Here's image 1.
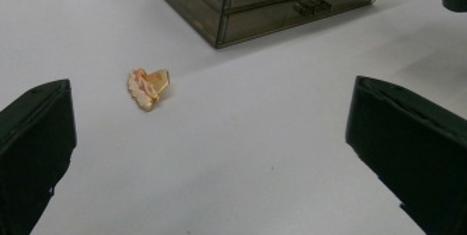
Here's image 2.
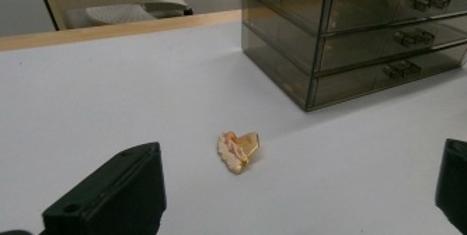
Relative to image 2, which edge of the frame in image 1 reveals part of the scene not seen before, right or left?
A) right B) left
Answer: A
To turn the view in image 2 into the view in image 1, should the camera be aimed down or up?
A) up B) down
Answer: B
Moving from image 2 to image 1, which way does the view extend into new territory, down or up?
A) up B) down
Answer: B
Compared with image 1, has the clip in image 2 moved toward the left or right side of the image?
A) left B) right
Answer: B
